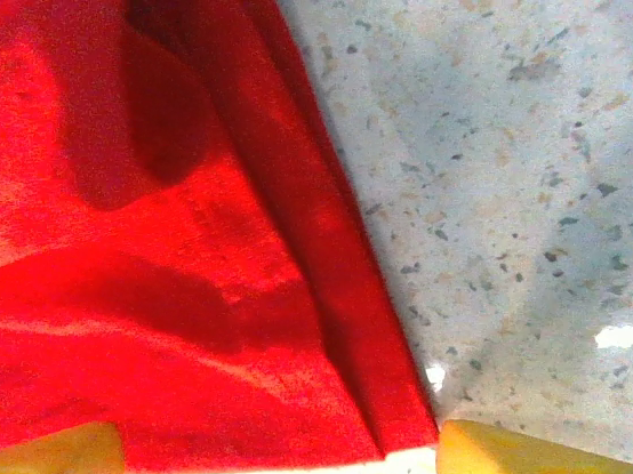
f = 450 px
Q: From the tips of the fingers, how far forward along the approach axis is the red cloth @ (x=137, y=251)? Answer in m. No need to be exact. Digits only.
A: 0.02
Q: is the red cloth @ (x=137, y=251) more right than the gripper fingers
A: No.
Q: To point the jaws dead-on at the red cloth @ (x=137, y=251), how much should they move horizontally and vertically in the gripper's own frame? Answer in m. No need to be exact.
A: left 0.03, up 0.03
